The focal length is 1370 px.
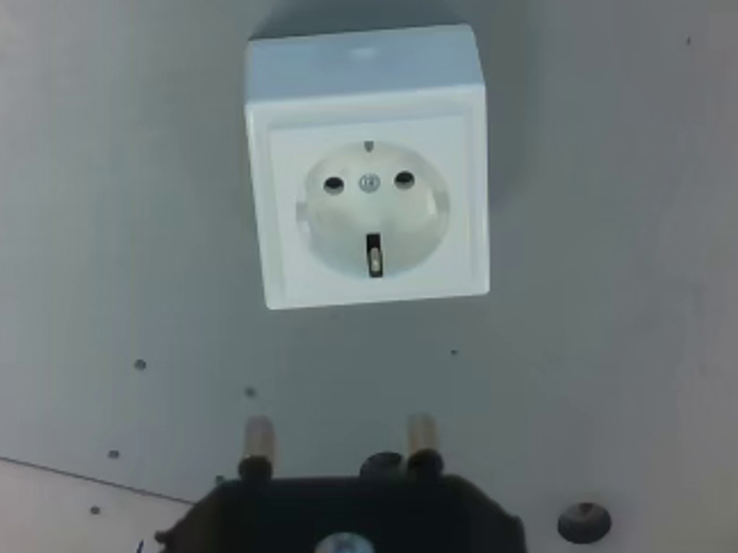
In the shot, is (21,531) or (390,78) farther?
(21,531)

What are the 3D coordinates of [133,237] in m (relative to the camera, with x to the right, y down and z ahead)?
(-0.070, -0.011, 0.408)

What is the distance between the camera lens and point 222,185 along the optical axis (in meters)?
0.401

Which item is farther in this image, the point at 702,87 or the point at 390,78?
the point at 702,87

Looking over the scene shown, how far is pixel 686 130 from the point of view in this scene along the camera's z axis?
399 millimetres

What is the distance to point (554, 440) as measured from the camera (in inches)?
17.59

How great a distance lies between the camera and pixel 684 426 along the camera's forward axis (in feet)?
1.464

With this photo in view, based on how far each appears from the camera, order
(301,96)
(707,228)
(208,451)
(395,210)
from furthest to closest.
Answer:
(208,451) > (707,228) > (395,210) > (301,96)

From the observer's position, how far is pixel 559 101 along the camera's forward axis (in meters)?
0.393

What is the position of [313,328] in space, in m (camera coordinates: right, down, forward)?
(-0.017, 0.016, 0.424)

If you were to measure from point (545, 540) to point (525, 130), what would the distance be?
0.482 feet

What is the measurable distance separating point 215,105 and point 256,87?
42mm

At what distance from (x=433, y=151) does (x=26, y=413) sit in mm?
170

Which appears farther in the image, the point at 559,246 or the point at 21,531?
the point at 21,531

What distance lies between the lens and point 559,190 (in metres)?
0.406

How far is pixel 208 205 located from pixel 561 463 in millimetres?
144

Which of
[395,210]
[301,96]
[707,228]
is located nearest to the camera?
[301,96]

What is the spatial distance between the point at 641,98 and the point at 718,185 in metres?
0.037

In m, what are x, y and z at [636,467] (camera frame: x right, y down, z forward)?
(0.086, 0.062, 0.453)

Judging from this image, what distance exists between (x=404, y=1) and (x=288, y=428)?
14.4 cm

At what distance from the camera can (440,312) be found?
0.423 metres

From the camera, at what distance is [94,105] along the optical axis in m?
0.388

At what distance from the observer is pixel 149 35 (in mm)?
379
